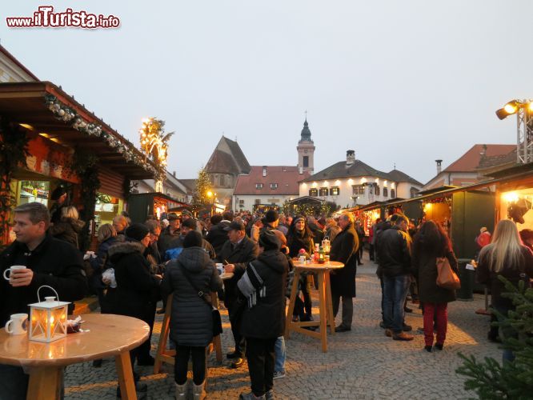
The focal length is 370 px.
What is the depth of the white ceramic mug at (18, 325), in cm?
245.1
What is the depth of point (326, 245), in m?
7.504
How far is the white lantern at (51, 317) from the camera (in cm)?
235.4
